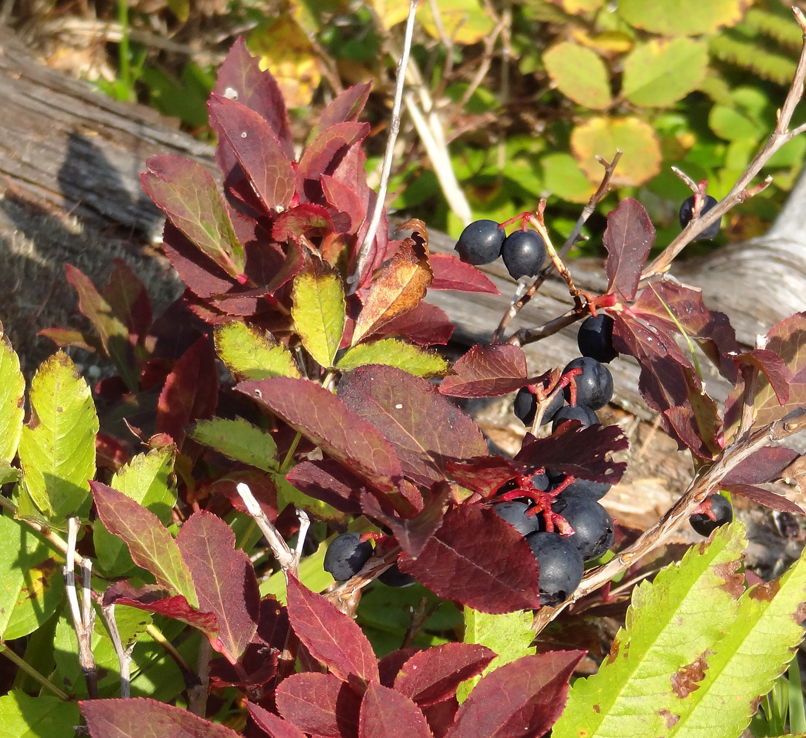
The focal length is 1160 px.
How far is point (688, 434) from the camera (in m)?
0.16
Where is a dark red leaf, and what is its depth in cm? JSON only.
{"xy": [330, 429], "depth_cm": 13.8}
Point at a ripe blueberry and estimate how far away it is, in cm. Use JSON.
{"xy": [556, 566], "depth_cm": 14.6}
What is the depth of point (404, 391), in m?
0.15
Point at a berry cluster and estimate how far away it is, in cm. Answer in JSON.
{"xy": [502, 246], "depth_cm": 18.5}
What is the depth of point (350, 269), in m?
0.18
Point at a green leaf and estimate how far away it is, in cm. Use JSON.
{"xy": [58, 438], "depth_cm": 16.6}
